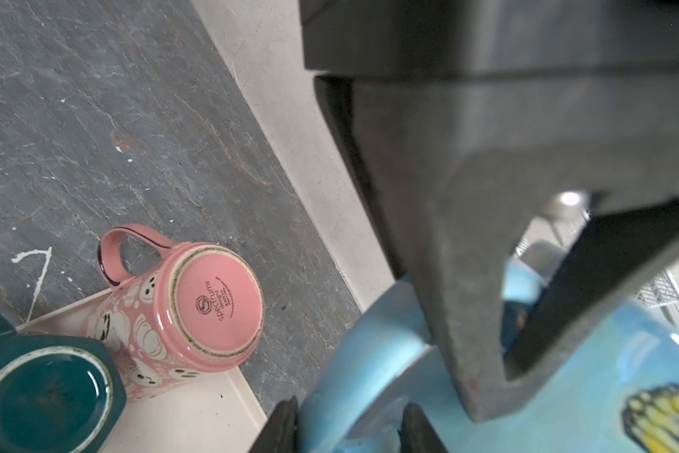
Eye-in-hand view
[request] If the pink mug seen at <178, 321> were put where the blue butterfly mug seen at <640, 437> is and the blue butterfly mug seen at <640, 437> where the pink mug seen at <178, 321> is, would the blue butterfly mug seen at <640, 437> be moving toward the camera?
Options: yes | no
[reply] no
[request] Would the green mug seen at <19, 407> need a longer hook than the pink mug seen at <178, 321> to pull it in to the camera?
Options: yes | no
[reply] no
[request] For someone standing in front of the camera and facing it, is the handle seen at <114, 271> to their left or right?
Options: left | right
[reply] right
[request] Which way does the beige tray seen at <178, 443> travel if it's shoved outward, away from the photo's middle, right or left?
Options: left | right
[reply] left
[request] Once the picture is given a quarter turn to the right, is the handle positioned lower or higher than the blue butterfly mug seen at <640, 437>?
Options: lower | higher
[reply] higher
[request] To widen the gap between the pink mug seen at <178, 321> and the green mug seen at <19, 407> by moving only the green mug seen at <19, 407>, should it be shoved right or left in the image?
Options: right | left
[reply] left
